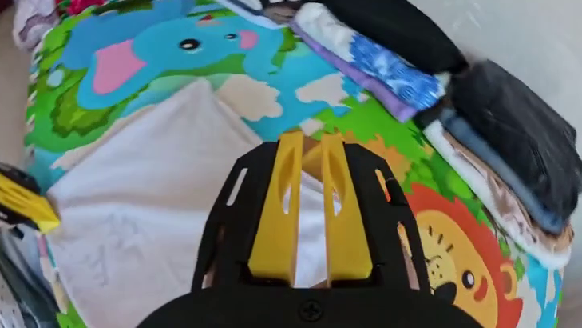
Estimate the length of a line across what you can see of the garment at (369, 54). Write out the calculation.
Physical size ~ 6.5 cm
Opposite edges: (360, 70), (377, 43)
Size in pixels = sqrt((377 - 360)**2 + (70 - 43)**2) = 32 px
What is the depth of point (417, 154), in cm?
41.1
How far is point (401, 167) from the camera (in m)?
0.376
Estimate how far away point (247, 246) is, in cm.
6.4
